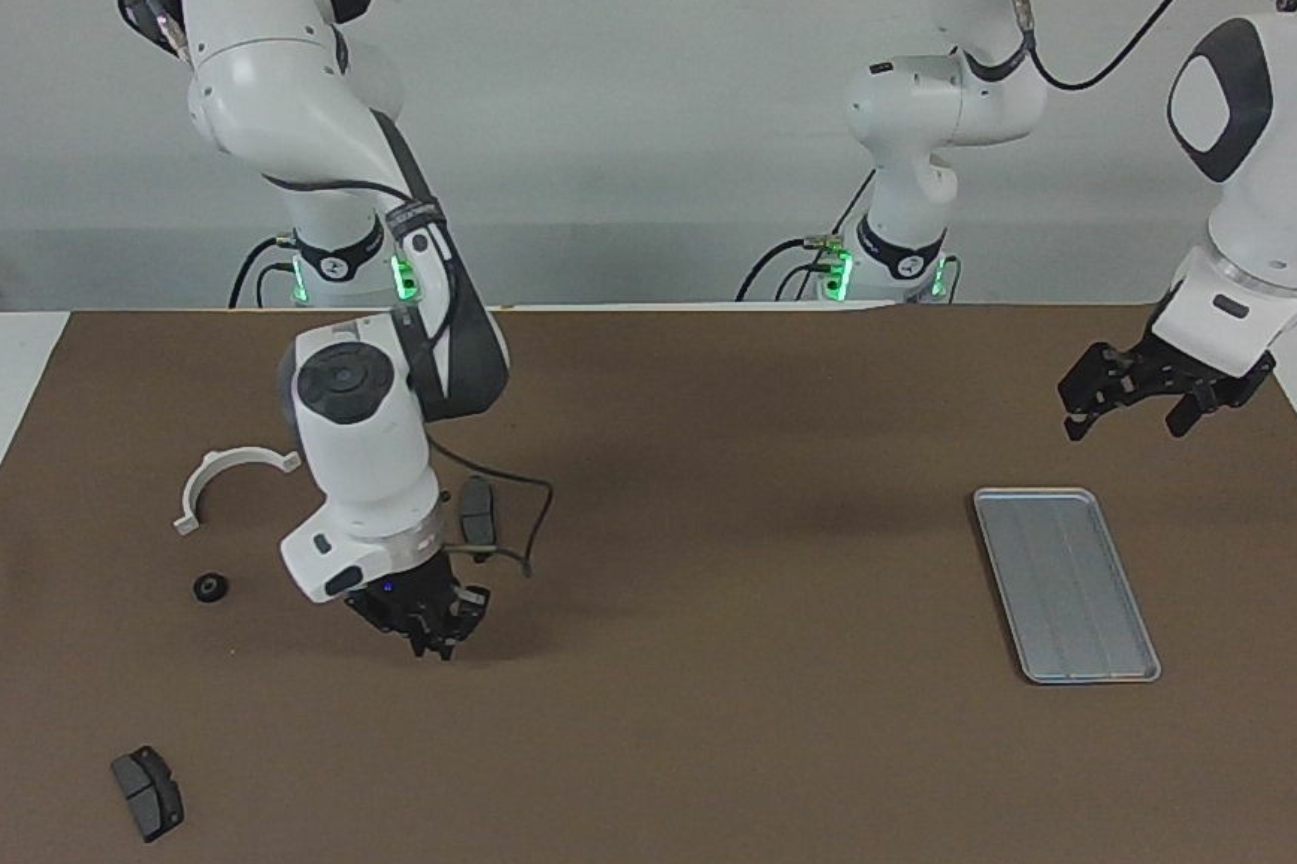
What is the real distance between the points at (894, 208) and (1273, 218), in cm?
72.0
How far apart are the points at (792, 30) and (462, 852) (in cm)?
142.3
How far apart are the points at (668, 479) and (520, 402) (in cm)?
21.5
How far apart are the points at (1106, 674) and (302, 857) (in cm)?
80.6
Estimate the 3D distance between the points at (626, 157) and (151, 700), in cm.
129.8
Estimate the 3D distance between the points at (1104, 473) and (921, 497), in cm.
23.0
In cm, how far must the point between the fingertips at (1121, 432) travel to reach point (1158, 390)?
8.7
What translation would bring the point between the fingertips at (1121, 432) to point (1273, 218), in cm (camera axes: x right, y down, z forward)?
-2.7, -11.8, -22.5
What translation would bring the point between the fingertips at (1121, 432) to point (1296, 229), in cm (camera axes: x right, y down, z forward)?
-1.9, -11.0, -23.2
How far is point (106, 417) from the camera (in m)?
1.120
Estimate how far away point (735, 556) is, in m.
1.021
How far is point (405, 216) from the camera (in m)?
0.739
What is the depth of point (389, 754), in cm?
88.1
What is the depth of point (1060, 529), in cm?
104.3
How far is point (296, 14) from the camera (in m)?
0.708
